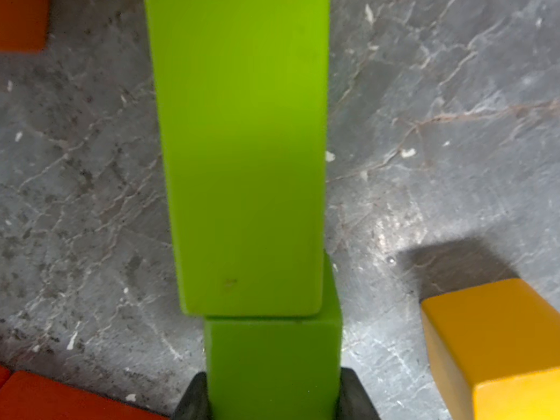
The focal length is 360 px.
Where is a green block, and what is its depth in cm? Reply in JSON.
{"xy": [277, 419], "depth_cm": 8.2}
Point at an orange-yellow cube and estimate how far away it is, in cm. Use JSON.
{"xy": [520, 372], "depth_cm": 7.6}
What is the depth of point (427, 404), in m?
0.117
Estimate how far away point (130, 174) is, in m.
0.094
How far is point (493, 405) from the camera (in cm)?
7.8
